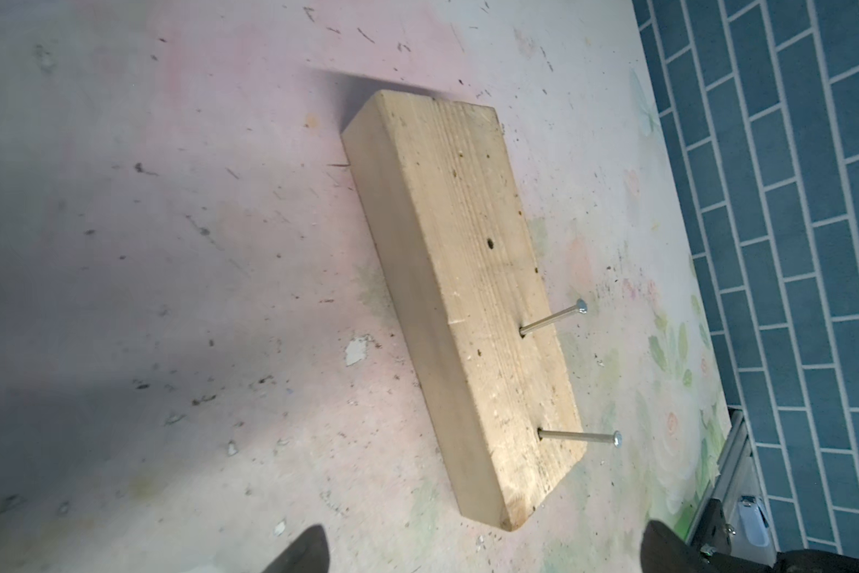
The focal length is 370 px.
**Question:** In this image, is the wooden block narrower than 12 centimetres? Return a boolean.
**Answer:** True

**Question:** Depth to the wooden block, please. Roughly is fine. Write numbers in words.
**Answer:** Eighteen centimetres.

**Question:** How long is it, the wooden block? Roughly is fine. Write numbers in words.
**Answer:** Twenty centimetres.

